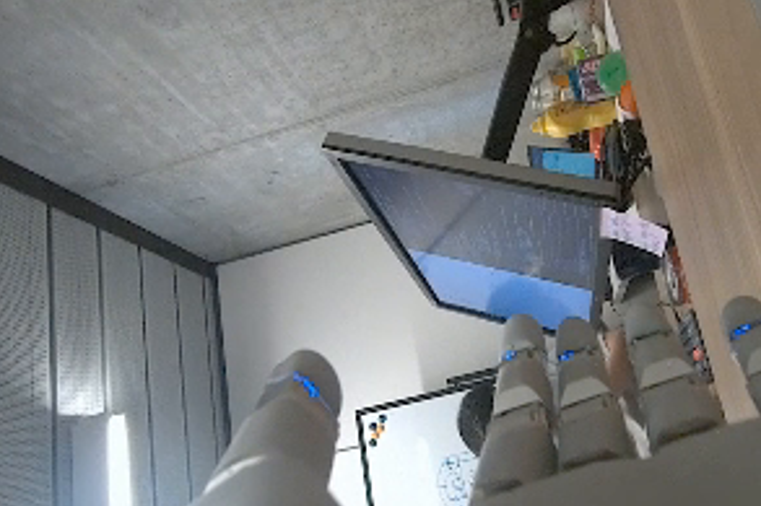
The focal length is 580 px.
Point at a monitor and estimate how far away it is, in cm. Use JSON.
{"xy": [486, 224], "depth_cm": 79.4}
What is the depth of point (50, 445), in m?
1.620
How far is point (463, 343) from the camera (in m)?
2.419
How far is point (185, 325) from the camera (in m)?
2.333
